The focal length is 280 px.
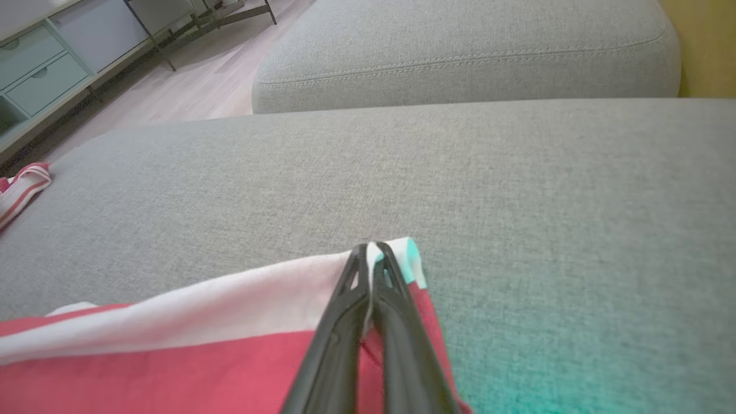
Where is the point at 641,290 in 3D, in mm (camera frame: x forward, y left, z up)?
(90, -90, -20)

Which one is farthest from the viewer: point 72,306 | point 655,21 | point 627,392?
point 655,21

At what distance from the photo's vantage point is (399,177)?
6.02 inches

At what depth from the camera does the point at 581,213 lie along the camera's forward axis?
113 mm

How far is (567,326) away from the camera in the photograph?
0.088 meters

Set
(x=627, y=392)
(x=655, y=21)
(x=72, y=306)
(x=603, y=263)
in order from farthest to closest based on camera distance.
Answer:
1. (x=655, y=21)
2. (x=72, y=306)
3. (x=603, y=263)
4. (x=627, y=392)

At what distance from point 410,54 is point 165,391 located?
0.376 m

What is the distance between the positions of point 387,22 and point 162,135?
304 millimetres

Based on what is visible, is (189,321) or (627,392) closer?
(627,392)

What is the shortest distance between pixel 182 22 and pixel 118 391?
3.152 metres

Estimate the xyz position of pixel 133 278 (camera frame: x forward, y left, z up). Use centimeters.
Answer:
(15.3, 12.9, -2.7)

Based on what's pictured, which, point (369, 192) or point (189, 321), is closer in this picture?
point (189, 321)

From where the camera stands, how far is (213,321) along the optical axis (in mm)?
106

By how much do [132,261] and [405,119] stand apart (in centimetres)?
19.1

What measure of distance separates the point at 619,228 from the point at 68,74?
8.010 feet

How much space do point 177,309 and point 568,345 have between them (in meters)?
0.136

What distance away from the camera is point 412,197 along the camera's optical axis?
0.140 metres

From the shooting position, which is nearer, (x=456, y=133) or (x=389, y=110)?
(x=456, y=133)

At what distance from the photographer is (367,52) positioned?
35.6cm

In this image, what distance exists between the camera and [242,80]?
4.460 feet

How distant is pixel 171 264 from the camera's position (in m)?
0.152

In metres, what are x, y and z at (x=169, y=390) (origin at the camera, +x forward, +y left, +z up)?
(0.097, 0.070, -0.057)

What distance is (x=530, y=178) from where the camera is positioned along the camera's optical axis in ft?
0.433
